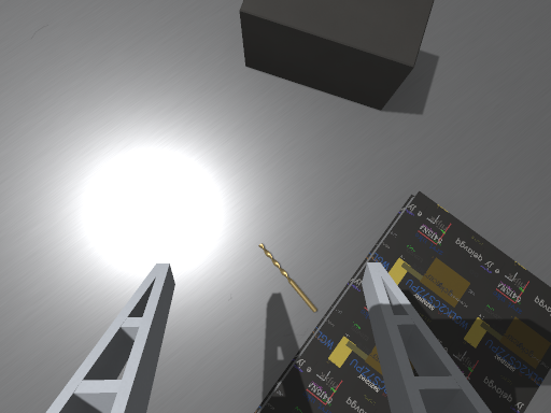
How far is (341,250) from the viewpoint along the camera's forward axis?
0.256 m

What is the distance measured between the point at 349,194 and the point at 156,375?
183mm

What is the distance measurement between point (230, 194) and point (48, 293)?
0.467 ft

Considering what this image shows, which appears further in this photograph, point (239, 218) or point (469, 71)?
point (469, 71)

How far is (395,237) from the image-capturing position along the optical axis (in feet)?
0.799

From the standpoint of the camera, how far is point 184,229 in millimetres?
255

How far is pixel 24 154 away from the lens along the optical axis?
0.260 meters

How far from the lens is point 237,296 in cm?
24.9

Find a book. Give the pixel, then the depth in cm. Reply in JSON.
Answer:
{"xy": [453, 302], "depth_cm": 23.8}

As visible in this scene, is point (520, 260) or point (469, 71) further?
point (469, 71)

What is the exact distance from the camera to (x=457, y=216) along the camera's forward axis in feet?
0.857

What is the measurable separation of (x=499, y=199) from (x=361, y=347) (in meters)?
0.150

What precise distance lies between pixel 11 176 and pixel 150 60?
0.432 ft

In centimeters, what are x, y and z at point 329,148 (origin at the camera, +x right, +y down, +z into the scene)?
(4.1, -4.3, 26.6)

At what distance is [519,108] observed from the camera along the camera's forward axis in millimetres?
275

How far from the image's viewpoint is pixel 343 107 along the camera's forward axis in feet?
0.890

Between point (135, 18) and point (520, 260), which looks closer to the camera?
point (520, 260)

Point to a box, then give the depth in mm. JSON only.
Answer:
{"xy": [336, 43], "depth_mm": 212}

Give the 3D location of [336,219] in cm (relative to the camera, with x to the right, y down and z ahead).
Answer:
(4.4, 1.0, 25.9)
